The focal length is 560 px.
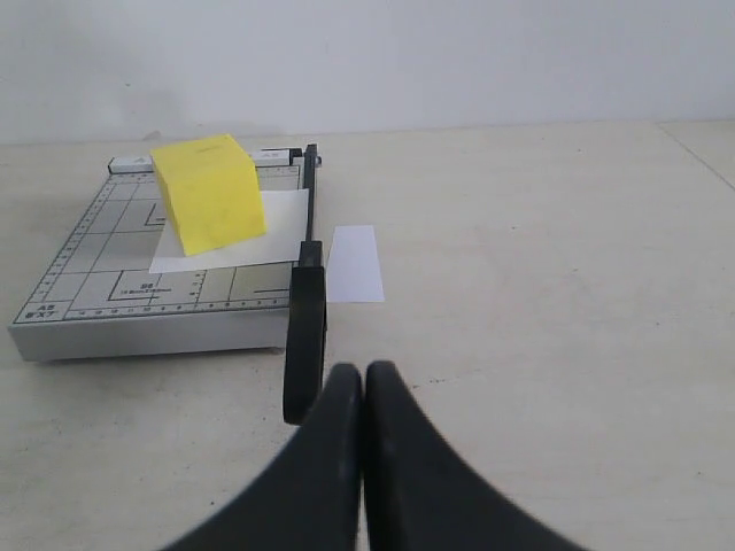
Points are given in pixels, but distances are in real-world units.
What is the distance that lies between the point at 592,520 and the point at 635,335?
5.76 inches

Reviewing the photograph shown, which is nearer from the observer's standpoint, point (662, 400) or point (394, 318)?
point (662, 400)

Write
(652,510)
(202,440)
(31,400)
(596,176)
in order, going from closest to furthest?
(652,510) → (202,440) → (31,400) → (596,176)

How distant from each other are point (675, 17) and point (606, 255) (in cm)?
31.6

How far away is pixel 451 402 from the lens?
1.124ft

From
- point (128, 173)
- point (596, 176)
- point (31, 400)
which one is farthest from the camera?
point (596, 176)

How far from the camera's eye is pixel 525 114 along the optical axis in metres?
0.66

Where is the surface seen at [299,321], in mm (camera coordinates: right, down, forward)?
(-35, 37, 301)

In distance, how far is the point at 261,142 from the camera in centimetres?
66.0

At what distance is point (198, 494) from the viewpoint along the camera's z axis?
29.9cm

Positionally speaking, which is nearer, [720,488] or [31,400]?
[720,488]

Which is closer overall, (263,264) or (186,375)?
(186,375)

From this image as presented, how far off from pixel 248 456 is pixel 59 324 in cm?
14.7

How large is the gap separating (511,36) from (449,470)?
610 millimetres

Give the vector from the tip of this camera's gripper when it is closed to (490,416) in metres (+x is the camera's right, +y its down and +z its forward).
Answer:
(0.074, 0.064, 0.214)

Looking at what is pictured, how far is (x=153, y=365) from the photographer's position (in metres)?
0.38

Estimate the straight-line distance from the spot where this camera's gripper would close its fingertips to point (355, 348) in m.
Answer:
0.26

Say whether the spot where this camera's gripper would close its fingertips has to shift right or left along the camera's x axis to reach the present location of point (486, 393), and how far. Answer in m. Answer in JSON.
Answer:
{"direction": "right", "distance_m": 0.075}

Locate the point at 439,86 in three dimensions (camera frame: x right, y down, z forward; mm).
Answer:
(83, -187, 642)

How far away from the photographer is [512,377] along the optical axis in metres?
0.36

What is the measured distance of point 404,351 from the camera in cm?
37.8

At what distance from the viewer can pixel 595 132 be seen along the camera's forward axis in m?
0.65

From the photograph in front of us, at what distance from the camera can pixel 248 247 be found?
416 mm

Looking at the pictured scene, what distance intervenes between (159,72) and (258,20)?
12.9 cm

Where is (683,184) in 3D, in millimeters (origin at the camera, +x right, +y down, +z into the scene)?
(305, -65, 548)

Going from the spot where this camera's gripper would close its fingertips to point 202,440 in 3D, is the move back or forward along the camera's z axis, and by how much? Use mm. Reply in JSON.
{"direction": "forward", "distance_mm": 206}

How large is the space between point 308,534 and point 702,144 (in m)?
0.69
